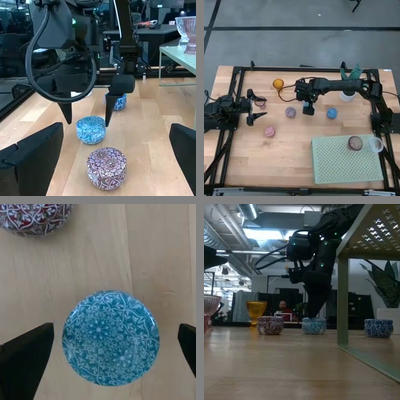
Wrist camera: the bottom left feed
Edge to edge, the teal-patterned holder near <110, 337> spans 5.8 cm.
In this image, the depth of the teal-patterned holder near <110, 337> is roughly 10.5 cm.
